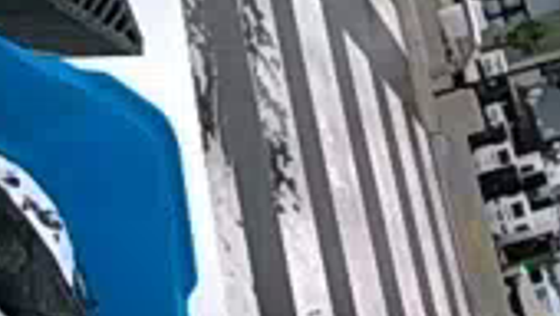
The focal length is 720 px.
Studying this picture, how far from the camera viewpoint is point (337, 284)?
327.1 cm

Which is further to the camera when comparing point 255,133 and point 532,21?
point 532,21

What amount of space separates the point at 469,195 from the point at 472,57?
157.8cm

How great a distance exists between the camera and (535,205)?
7410 millimetres

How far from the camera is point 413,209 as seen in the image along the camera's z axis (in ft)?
17.610

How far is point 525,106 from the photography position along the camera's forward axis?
7571 millimetres

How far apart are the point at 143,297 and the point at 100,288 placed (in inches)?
1.14

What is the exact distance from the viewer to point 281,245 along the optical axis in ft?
9.269

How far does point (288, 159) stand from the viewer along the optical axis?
320.6cm

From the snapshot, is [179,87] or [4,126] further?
[179,87]

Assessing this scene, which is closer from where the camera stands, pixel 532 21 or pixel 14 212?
pixel 14 212

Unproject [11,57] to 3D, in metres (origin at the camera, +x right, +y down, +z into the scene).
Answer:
(-0.136, -0.050, 0.405)

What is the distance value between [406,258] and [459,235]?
102.01 inches

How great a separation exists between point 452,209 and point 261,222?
4.785 meters

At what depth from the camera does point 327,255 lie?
10.737 ft

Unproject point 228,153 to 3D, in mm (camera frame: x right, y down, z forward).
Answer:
(-171, -11, 2646)

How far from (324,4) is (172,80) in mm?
4091

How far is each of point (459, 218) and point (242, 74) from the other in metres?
4.829

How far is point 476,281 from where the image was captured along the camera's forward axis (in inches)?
276.72

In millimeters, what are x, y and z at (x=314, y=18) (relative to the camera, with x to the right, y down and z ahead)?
(221, -812, 4348)

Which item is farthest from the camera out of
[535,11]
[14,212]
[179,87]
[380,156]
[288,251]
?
[535,11]

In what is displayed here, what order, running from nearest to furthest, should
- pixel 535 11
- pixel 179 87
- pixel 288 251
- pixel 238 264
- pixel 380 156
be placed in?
1. pixel 179 87
2. pixel 238 264
3. pixel 288 251
4. pixel 380 156
5. pixel 535 11

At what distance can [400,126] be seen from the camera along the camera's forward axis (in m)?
5.878
